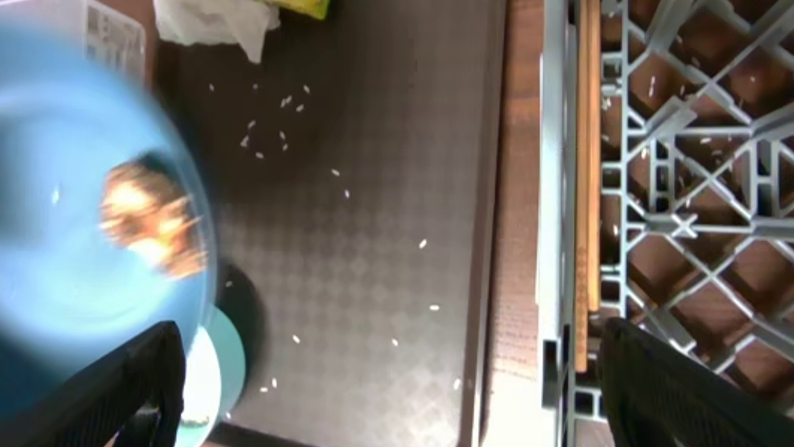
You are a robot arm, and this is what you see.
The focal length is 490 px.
Q: From the wrist camera view, is the white tissue on the gripper's left side?
A: Yes
Q: What is the distance between the camera and the white tissue?
A: 40.1 cm
Q: What vertical offset, in the gripper frame, lies between the white tissue and the gripper's approach axis?
A: Up: 3.1 cm
